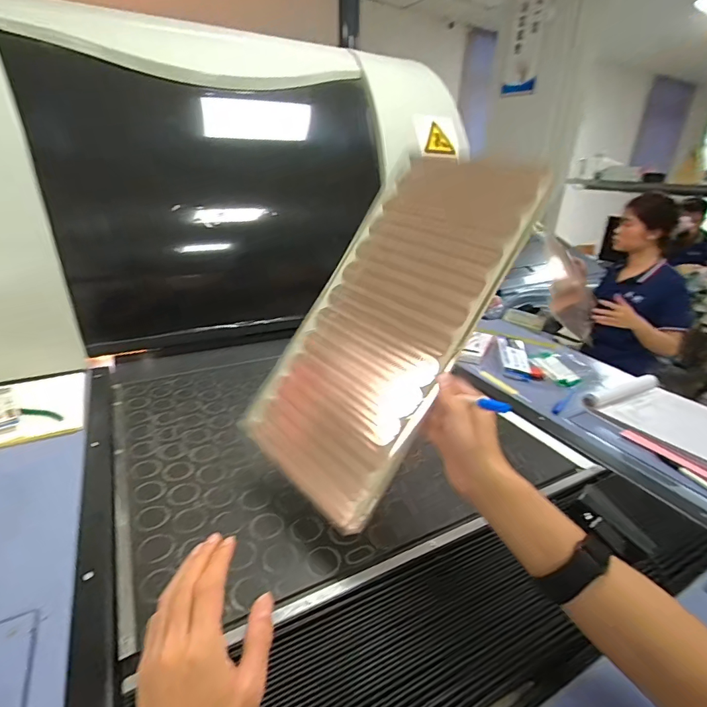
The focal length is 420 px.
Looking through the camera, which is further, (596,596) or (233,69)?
(233,69)

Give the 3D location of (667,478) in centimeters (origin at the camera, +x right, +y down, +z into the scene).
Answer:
(51.0, 20.3, 68.0)

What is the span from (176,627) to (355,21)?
101.74 inches

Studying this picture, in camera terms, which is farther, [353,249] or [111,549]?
[353,249]

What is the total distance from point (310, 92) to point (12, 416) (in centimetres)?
115.3

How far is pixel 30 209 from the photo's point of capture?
0.86 metres

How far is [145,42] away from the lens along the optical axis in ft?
3.79

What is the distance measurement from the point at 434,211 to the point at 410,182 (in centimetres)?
7.2

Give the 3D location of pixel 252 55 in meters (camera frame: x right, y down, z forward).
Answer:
(-0.295, -0.871, 1.226)

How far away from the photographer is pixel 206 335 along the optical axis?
1382mm

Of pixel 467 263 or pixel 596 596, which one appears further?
pixel 467 263

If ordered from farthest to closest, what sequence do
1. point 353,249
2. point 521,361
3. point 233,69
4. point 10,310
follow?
1. point 233,69
2. point 521,361
3. point 10,310
4. point 353,249

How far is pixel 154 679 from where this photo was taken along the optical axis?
29.7cm

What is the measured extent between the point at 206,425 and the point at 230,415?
50 mm

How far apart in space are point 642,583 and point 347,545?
316mm

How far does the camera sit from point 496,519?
0.40m

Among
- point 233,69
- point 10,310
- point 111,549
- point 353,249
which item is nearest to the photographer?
point 111,549

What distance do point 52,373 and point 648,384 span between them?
1.38m

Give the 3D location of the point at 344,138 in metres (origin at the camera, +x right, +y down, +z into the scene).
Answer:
(-0.028, -0.664, 1.291)

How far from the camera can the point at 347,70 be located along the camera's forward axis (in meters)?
1.21

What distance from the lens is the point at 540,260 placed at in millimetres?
2283

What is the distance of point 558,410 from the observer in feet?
2.87

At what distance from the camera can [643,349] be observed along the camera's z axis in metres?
1.84
